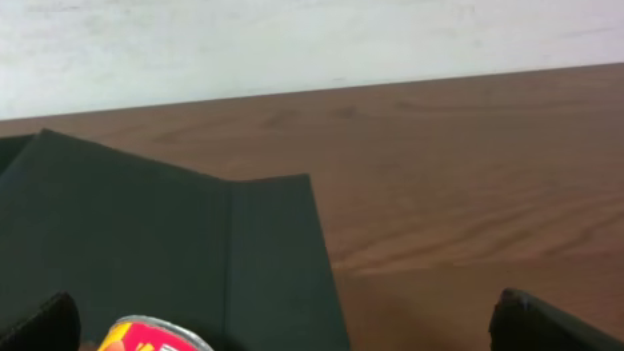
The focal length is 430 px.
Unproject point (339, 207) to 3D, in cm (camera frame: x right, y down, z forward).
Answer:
(2.3, 2.8, 38.8)

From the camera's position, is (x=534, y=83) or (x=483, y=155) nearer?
(x=483, y=155)

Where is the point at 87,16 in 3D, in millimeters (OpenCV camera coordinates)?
(-291, -205, 531)

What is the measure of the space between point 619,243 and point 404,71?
358 mm

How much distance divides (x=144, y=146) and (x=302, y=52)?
24.5cm

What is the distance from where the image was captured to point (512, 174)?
42.3 cm

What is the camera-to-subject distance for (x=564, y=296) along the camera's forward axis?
11.87 inches

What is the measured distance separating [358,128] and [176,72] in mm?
267

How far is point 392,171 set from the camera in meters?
0.432

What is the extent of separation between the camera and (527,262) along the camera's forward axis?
1.075 ft

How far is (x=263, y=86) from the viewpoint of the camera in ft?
2.001

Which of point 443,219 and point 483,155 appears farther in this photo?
point 483,155

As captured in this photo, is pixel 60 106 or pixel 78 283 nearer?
pixel 78 283

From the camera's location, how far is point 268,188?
41.6cm

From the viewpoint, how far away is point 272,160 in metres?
0.458

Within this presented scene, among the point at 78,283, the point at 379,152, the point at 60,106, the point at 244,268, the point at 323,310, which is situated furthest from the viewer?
the point at 60,106

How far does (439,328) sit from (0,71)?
62.7 cm

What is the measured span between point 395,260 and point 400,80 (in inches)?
14.22

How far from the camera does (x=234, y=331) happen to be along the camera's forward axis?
0.284m

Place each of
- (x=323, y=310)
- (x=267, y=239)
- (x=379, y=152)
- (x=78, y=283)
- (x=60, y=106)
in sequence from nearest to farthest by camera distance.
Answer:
(x=78, y=283)
(x=323, y=310)
(x=267, y=239)
(x=379, y=152)
(x=60, y=106)

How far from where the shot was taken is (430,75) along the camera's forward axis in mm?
628

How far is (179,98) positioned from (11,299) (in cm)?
41.5

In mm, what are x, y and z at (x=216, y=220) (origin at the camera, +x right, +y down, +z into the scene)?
(-83, 39, 371)
